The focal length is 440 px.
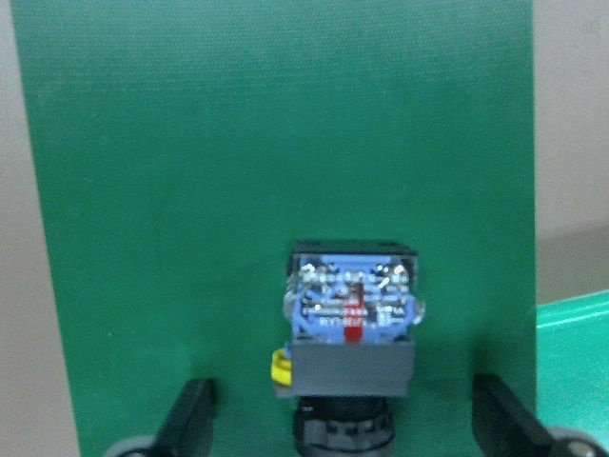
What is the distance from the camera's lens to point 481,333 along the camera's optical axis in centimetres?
14.5

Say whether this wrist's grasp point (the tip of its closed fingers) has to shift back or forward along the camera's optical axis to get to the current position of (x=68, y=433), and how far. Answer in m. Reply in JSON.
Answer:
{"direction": "forward", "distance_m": 0.050}

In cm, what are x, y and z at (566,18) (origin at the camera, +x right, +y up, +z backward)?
(12.0, 9.7, -20.2)

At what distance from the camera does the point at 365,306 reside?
0.413 ft

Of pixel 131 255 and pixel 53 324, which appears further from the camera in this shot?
pixel 53 324

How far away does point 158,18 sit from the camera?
0.418 feet

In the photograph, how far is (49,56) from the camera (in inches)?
4.98

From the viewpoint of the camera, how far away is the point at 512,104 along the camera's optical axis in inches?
5.31

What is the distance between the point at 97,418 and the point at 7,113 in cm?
13.7

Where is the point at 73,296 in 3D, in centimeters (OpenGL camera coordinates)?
(-7.2, -2.1, -13.6)

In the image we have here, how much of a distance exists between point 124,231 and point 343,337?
0.240 ft

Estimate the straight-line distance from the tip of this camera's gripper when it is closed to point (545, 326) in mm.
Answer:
100

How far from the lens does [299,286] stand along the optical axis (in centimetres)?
12.6

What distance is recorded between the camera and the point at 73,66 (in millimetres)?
127

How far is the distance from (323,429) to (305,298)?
1.58 inches

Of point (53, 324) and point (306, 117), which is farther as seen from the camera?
point (53, 324)

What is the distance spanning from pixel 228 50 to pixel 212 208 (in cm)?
4.6

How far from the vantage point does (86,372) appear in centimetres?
13.9

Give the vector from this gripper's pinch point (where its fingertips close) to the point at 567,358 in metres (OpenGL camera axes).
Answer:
(0.117, -0.006, -0.057)

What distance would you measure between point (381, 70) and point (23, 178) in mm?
162

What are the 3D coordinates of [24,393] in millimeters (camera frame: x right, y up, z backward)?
(-132, -77, -206)

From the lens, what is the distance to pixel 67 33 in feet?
0.414

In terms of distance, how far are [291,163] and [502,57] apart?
0.071m

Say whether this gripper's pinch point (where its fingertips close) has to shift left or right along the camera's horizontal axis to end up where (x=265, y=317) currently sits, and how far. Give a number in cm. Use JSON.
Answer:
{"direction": "left", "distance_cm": 2.5}

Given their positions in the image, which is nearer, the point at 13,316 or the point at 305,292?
the point at 305,292
